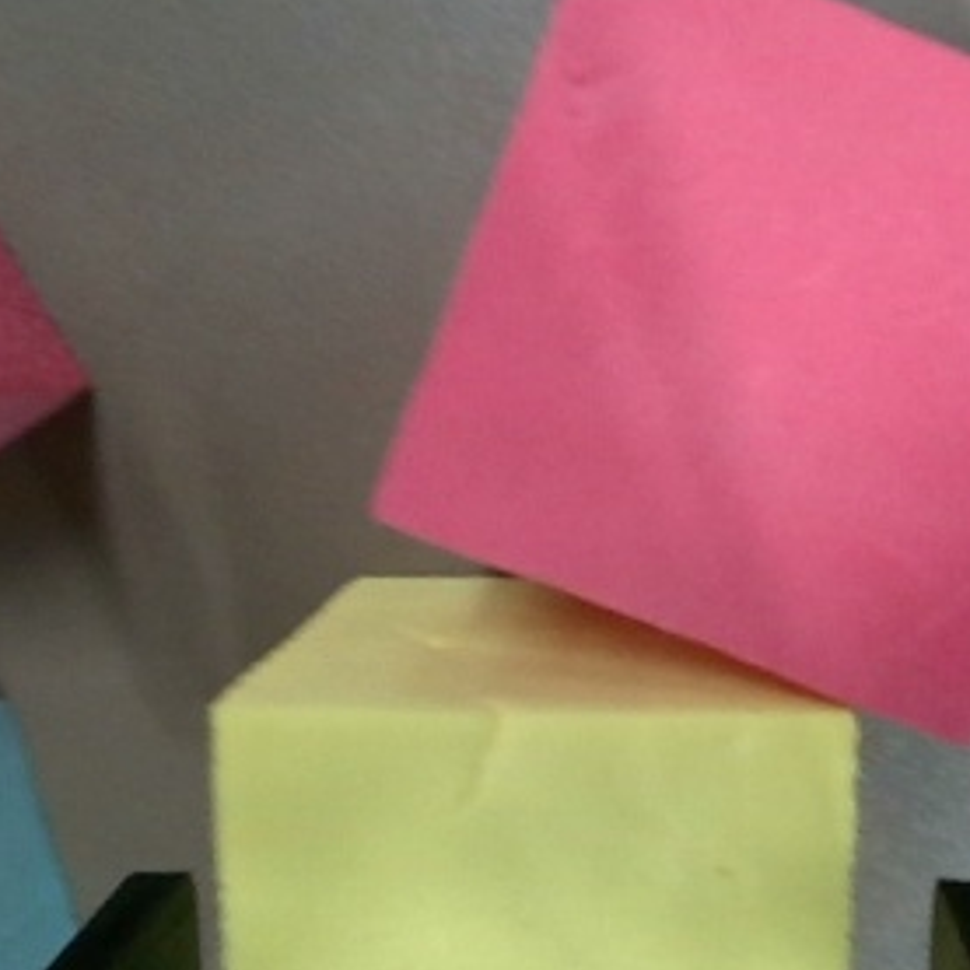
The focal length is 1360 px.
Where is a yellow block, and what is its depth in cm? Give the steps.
Location: (541, 842)
Opposite edges: (225, 927), (849, 927)
Apparent span = 849 - 225 = 624 px
True span ~ 6.1 cm
Depth = focal length * true span / apparent span = 1360 * 6.1 / 624 = 13.3 cm
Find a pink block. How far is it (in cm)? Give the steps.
Location: (814, 295)
Opposite edges: (678, 631), (909, 37)
Apparent span = sqrt((909 - 678)**2 + (631 - 37)**2) = 637 px
True span ~ 5.7 cm
Depth = focal length * true span / apparent span = 1360 * 5.7 / 637 = 12.2 cm
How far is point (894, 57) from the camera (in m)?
0.119
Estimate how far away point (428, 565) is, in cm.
18.9
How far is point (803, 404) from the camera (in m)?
0.123
